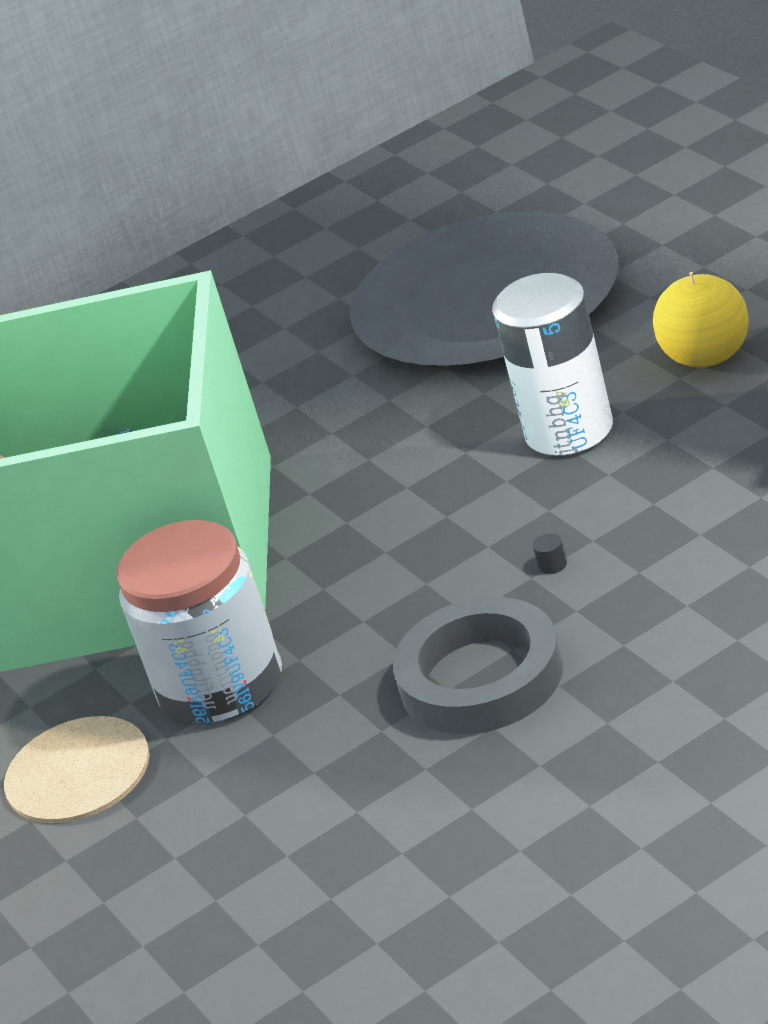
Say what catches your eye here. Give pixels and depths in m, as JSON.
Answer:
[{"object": "plate", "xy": [464, 279], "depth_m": 2.218}, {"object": "coaster", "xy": [76, 769], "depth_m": 1.835}]

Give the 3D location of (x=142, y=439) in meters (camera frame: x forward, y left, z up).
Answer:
(1.833, 0.162, 0.048)

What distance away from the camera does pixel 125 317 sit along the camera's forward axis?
6.564 feet

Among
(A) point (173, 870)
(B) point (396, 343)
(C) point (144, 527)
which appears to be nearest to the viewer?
(A) point (173, 870)

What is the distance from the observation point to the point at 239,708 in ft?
6.024

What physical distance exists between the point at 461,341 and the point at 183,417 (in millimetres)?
239

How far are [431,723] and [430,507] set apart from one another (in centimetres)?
24.5

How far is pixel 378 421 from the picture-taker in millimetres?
2091

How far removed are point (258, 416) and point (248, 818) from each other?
46.3 centimetres

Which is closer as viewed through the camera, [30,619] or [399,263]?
[30,619]

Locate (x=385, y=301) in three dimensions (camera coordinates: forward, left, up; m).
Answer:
(2.207, -0.001, 0.169)

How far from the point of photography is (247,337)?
7.329 feet

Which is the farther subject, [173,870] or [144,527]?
[144,527]

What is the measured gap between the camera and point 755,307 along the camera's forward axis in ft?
6.869

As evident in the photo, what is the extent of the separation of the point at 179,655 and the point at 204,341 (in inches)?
9.40

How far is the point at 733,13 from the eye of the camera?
178.28 inches

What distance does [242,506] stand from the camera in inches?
75.85

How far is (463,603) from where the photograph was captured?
1847mm
